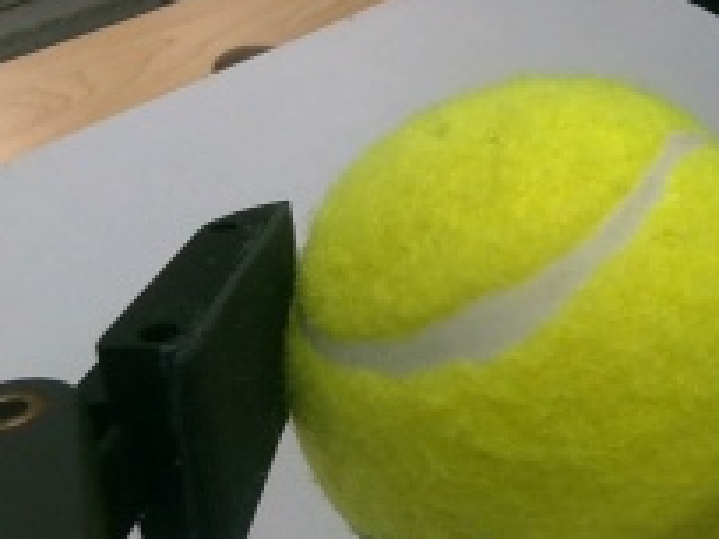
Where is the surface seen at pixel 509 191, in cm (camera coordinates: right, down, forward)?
(1.3, -0.7, 6.7)

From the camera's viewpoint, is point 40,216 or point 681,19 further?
point 681,19

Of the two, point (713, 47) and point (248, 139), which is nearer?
point (248, 139)

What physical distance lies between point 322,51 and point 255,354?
365 mm

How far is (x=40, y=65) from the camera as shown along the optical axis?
1.477ft

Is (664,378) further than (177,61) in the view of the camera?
No

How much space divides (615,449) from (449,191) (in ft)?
0.088

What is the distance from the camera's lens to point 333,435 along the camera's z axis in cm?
7.5

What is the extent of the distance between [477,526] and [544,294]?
0.86 inches

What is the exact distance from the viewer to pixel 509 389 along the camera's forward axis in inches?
2.44

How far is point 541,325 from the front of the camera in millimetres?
62

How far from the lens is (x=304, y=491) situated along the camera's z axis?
0.800 feet

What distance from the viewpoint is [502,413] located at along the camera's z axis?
0.062 metres

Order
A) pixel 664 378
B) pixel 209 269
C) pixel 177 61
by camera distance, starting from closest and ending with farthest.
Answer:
pixel 664 378
pixel 209 269
pixel 177 61

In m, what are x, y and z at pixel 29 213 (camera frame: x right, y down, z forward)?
(-0.128, -0.021, 0.334)

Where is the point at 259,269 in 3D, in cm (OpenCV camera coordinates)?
(-1.1, 0.0, 9.2)

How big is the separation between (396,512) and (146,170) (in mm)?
306

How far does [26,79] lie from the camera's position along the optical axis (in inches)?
17.35

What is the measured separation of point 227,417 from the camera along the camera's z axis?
0.270 feet

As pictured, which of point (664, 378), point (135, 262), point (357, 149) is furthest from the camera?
point (357, 149)

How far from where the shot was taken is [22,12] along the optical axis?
181.0 centimetres

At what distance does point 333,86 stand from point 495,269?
0.357 m
